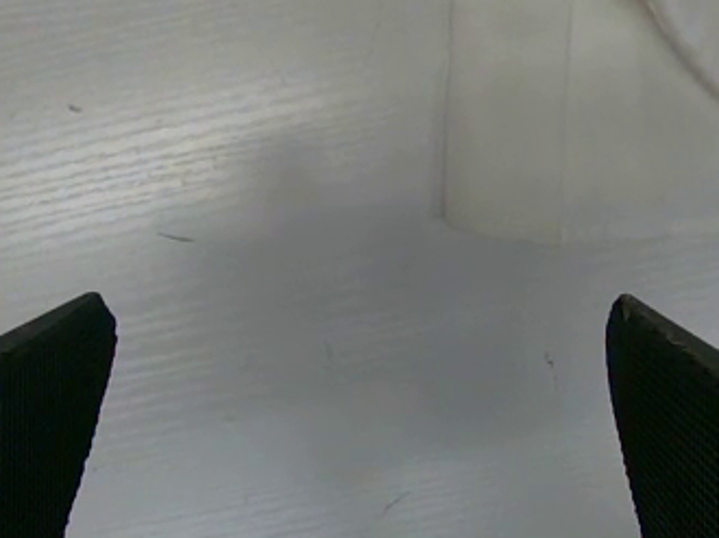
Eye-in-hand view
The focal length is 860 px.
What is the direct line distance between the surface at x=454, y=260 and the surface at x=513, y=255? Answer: ~0.022 meters
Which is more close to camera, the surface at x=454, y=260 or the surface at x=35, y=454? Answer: The surface at x=35, y=454
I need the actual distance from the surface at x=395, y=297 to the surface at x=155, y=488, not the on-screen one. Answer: ~0.111 meters
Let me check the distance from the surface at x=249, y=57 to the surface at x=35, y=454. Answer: ~0.207 meters
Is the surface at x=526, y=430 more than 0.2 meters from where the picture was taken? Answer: Yes
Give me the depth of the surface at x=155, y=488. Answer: ~0.316 meters
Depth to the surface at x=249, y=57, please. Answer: ~0.301 meters
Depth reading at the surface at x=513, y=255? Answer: ~0.320 meters
